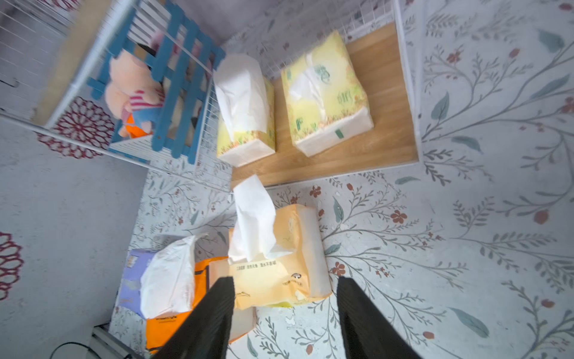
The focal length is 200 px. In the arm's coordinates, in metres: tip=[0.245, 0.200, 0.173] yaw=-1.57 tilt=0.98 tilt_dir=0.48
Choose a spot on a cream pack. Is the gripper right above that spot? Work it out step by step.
Cream pack: at (295, 249)
Spot straight below the gripper: (369, 272)
Gap right in the picture ≈ -0.059 m
Gap up in the picture ≈ 0.022 m
Picture right, in the arm's axes = (cos(yaw), sin(yaw)) = (cos(-1.57), sin(-1.57)) = (0.001, -1.000)
Picture up, in the arm's axes = (-sin(yaw), cos(yaw)) = (1.000, 0.001)
Move = gap right × picture right + gap up × picture up = -0.059 × (0.001, -1.000) + 0.022 × (1.000, 0.001) = (0.022, 0.059) m
New position = tip + move = (0.245, 0.200) + (0.022, 0.059) = (0.267, 0.259) m
Length of the move = √(0.022² + 0.059²) = 0.063 m
Lined up (within 0.02 m)? 0.063 ≥ 0.02, so no
